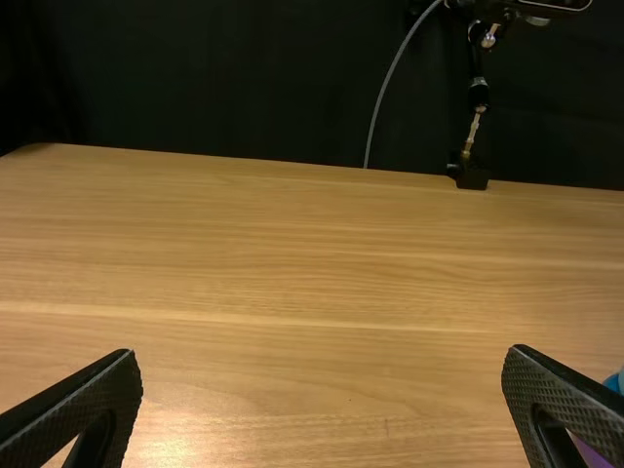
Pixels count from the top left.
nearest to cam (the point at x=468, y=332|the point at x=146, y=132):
The point at x=468, y=332
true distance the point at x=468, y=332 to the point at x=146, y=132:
0.623 meters
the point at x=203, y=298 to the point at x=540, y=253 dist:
0.381 meters
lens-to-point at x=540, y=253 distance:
0.445 meters
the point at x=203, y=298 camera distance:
0.323 meters
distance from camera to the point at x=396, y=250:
0.420 meters
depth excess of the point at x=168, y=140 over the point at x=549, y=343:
0.376 meters
